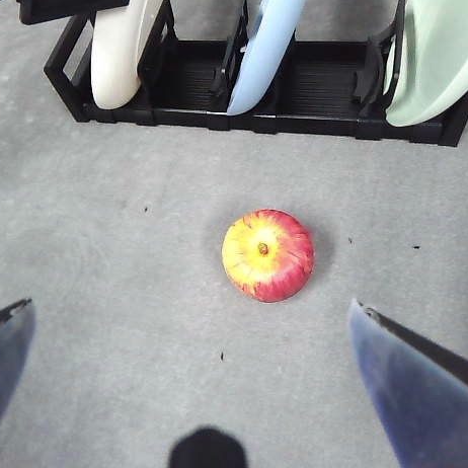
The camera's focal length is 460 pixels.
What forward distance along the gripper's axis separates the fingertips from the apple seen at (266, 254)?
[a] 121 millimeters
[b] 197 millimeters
[b] 197 millimeters

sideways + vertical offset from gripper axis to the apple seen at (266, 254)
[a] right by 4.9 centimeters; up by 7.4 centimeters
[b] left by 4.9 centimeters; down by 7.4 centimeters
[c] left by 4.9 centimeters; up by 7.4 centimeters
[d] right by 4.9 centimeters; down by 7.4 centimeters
[d] right by 4.9 centimeters; down by 7.4 centimeters

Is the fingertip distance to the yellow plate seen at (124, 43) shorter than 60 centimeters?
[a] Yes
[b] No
[a] Yes

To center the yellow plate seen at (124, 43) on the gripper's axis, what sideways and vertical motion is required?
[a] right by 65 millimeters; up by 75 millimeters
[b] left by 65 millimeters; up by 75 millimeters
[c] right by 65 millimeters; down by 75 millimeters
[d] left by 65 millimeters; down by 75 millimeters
[b] left by 65 millimeters; up by 75 millimeters

